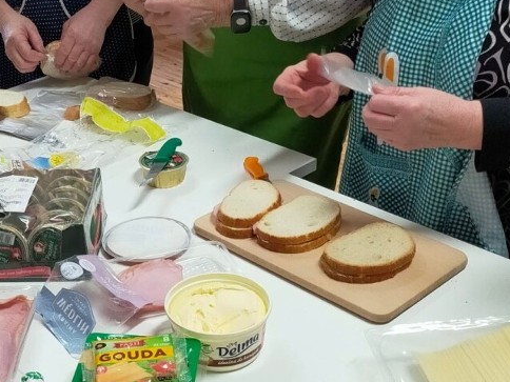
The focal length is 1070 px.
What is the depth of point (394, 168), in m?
1.53
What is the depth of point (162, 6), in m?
1.68
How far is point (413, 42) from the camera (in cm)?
143.8
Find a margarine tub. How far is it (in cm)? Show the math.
Position in the image: (220, 317)
Edge pixels: (176, 284), (260, 348)
Size in the image = sqrt((260 - 176)**2 + (348 - 284)**2) = 106 px
Real size ~ 12.0 cm
Depth = focal length * real size / size in the image = 1070 * 12.0 / 106 = 121.1 cm
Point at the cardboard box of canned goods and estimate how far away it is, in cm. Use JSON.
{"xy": [4, 224], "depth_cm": 137.5}
